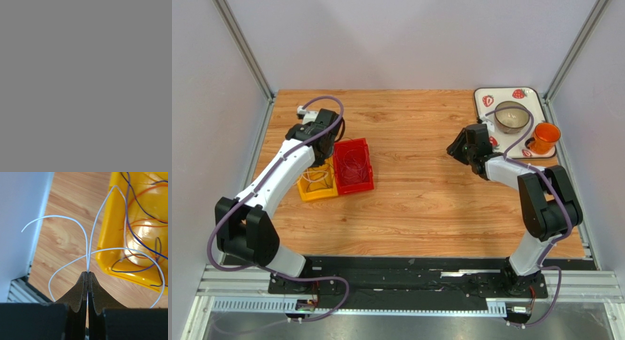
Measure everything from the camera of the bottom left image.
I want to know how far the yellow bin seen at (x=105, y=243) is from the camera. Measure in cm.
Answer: That's 23.6 cm.
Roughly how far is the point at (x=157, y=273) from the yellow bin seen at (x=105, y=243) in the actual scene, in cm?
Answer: approx 11.0 cm
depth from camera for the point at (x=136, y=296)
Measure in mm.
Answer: Its depth is about 300 mm.
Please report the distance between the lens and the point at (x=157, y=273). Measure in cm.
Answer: The depth is 26.0 cm.
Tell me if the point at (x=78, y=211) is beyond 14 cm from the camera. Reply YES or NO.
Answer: YES
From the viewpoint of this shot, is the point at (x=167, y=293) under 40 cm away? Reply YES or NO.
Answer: YES
